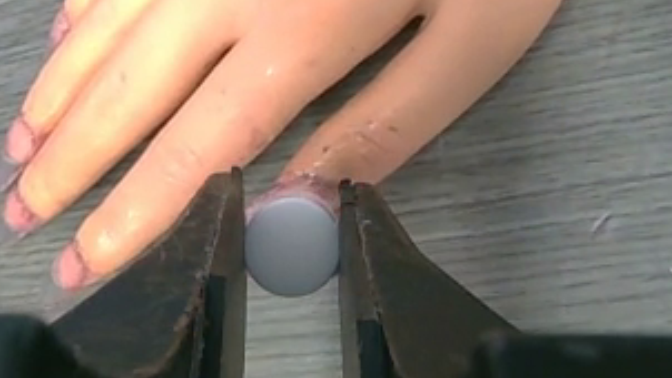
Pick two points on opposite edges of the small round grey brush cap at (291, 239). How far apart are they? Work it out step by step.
True size ≈ 1.5 cm
Edge pixels: (291, 196), (291, 296)
Apparent size = 296 - 196 = 100 px
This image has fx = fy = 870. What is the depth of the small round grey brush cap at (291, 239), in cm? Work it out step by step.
Distance = focal length * true size / apparent size = 870 * 1.5 / 100 = 13.1 cm
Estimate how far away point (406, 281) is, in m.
0.098
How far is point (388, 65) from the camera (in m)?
0.171
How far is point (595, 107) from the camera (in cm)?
17.2
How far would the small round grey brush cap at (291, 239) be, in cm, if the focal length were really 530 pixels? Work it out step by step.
Distance = focal length * true size / apparent size = 530 * 1.5 / 100 = 8.0 cm
